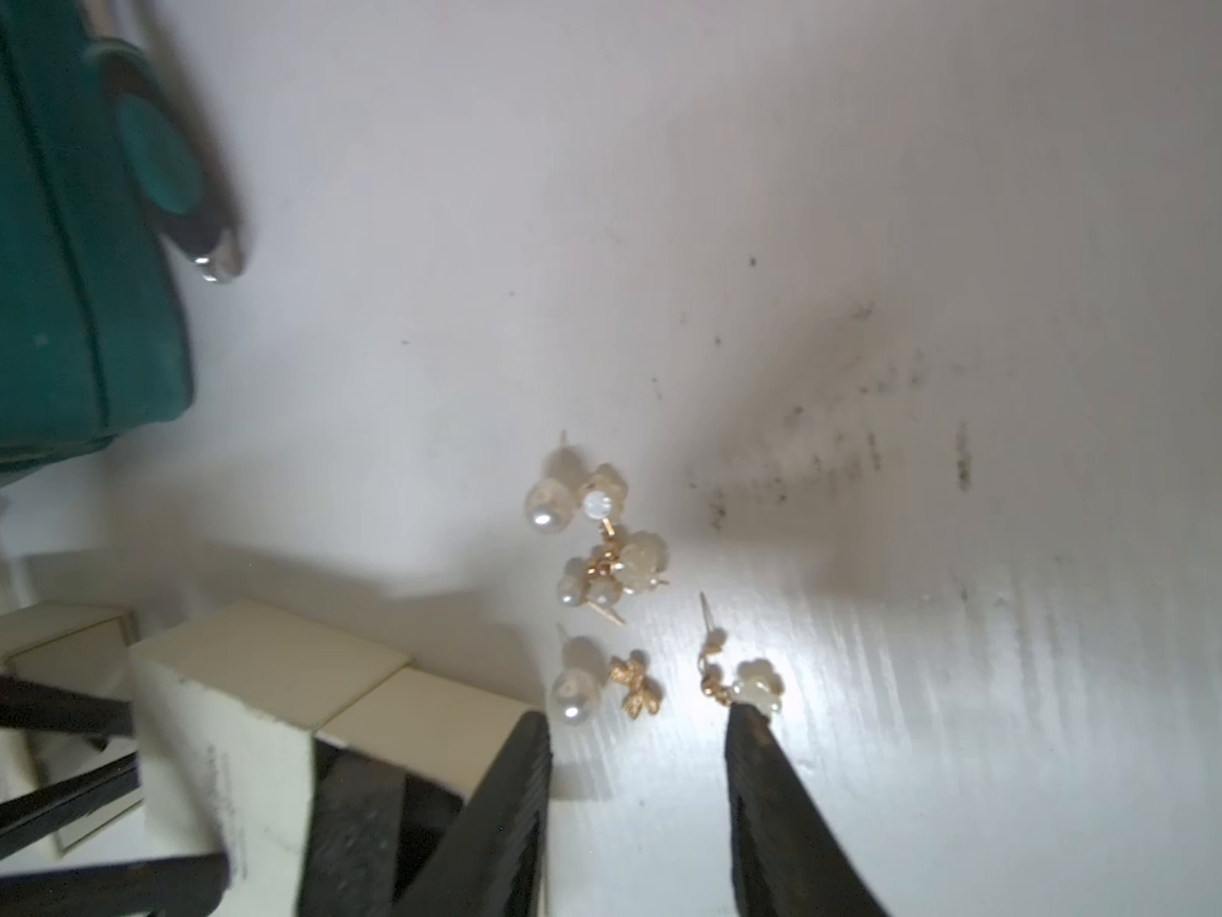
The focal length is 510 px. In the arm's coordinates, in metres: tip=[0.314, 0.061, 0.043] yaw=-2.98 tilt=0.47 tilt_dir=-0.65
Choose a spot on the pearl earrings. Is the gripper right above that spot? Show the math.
Pearl earrings: at (619, 564)
Spot straight below the gripper: (671, 654)
Gap right in the image ~ -0.012 m
Gap up in the image ~ 0.021 m
Image right, in the arm's axes = (cos(yaw), sin(yaw)) = (cos(-2.98), sin(-2.98)) = (-0.987, -0.161)
Image up, in the arm's axes = (-sin(yaw), cos(yaw)) = (0.161, -0.987)
Move = gap right * image right + gap up * image up = -0.012 * (-0.987, -0.161) + 0.021 * (0.161, -0.987) = (0.015, -0.019) m
New position = tip + move = (0.314, 0.061) + (0.015, -0.019) = (0.329, 0.042) m
Length of the move = sqrt(0.015**2 + (-0.019)**2) = 0.024 m
Lined up (within 0.02 m)? 0.024 >= 0.02, so no
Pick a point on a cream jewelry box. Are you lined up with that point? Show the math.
Cream jewelry box: at (267, 659)
Spot straight below the gripper: (671, 654)
Gap right in the image ~ -0.121 m
Gap up in the image ~ -0.016 m
Image right, in the arm's axes = (cos(yaw), sin(yaw)) = (cos(-2.98), sin(-2.98)) = (-0.987, -0.161)
Image up, in the arm's axes = (-sin(yaw), cos(yaw)) = (0.161, -0.987)
Move = gap right * image right + gap up * image up = -0.121 * (-0.987, -0.161) + (-0.016) * (0.161, -0.987) = (0.117, 0.035) m
New position = tip + move = (0.314, 0.061) + (0.117, 0.035) = (0.431, 0.096) m
Length of the move = sqrt(0.117**2 + 0.035**2) = 0.122 m
Lined up (within 0.02 m)? 0.122 >= 0.02, so no
